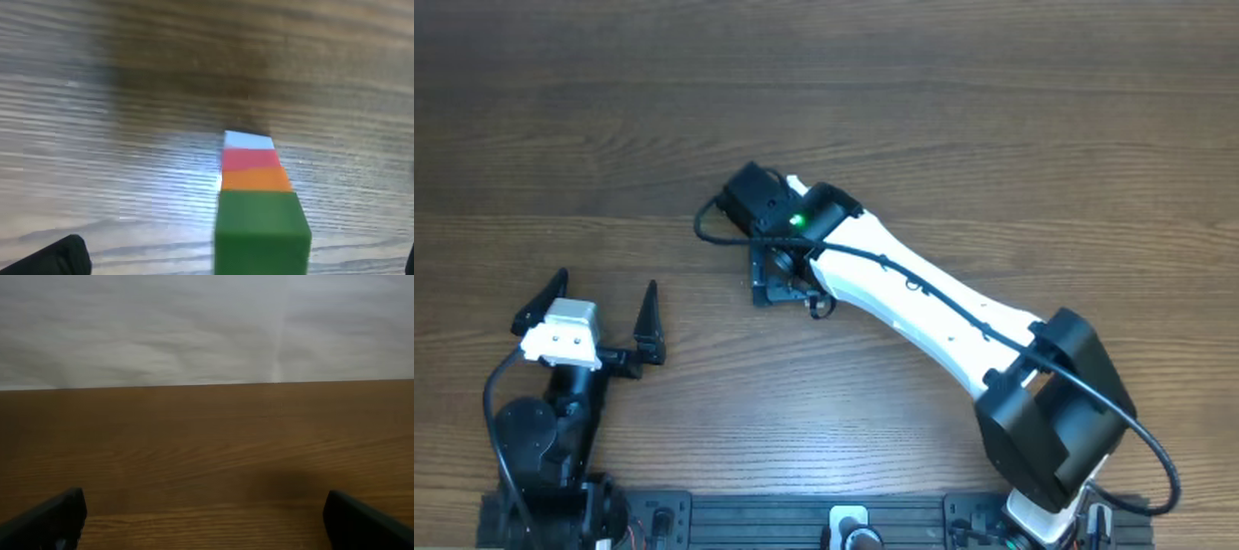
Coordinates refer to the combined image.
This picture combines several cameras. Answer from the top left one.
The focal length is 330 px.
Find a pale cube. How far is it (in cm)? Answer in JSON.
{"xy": [247, 139], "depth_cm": 17.3}
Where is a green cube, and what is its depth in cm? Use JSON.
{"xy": [262, 245], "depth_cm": 8.5}
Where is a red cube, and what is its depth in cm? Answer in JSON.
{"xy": [248, 159], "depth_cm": 14.4}
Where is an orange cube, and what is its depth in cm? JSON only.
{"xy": [255, 181], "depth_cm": 12.0}
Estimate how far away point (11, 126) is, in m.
0.180
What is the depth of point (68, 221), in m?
0.198
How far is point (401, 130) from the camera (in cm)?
18.6
